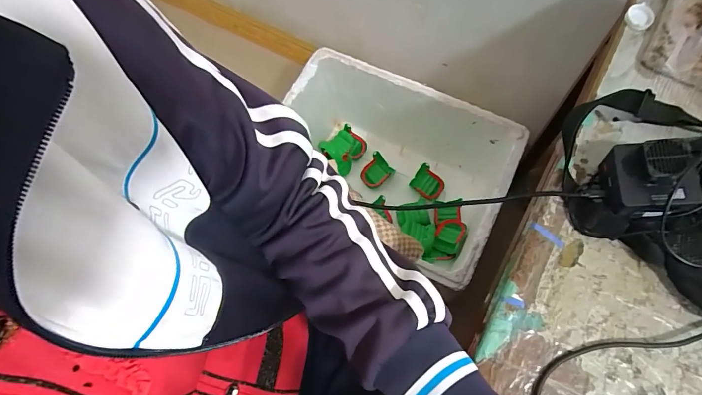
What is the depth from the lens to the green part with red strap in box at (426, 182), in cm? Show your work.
Edges: (415, 172), (439, 196)
Real size across the view ≈ 10.6 cm
Apparent size = √((439 − 415)² + (196 − 172)²) = 34 px
Focal length ≈ 360 px
Distance = focal length × real size / apparent size = 360 × 10.6 / 34 = 112.2 cm
